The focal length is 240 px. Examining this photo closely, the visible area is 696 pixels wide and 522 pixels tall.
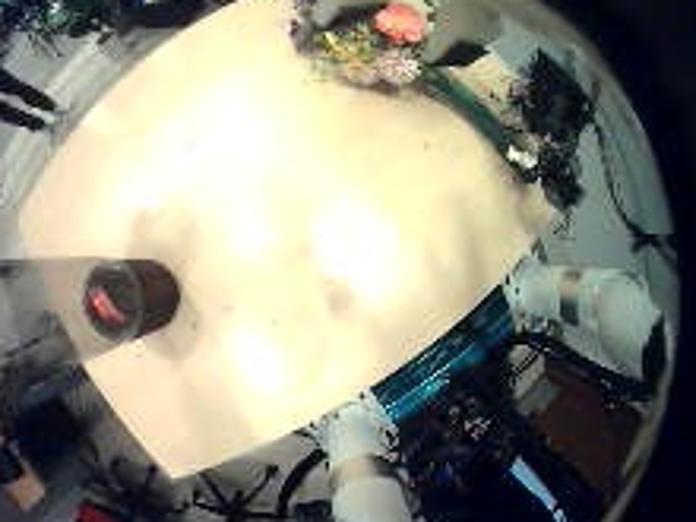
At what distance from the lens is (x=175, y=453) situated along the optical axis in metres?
0.269

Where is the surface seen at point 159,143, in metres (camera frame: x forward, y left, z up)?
(0.294, 0.287, 0.215)

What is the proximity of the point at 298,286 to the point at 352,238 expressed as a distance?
10.2 cm

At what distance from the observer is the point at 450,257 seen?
0.384 metres

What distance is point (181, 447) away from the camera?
10.78 inches

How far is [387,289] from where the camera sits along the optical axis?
14.17 inches

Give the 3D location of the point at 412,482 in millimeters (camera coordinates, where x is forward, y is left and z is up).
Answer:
(455, -219, -524)

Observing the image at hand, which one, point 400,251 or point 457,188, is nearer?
point 400,251

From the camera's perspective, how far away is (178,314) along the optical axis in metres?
0.290

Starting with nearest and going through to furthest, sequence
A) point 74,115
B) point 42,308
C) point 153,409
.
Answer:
point 42,308 < point 153,409 < point 74,115

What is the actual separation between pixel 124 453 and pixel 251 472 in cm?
91.3

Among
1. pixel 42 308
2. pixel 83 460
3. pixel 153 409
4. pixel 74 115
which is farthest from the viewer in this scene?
pixel 83 460

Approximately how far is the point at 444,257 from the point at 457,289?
0.054 m

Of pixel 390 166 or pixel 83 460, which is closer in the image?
pixel 390 166

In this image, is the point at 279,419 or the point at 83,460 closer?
the point at 279,419

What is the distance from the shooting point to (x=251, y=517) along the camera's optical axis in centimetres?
76.6

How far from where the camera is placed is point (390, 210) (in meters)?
0.365

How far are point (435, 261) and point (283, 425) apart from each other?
35.4cm

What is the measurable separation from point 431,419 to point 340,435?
23.5cm

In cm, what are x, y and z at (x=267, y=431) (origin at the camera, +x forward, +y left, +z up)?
(31.3, 11.3, -28.3)

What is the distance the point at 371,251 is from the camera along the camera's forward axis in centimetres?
35.7

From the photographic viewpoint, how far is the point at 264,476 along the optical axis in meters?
0.962

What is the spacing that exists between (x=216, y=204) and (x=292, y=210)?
11.4 centimetres
